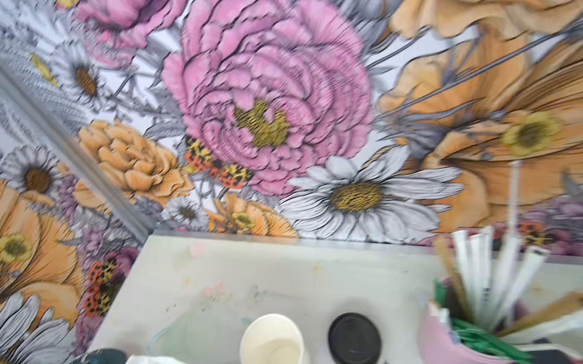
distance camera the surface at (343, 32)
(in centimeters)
about 38 cm
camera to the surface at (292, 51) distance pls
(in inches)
about 16 in
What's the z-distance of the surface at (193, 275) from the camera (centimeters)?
about 67 cm
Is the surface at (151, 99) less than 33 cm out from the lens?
no
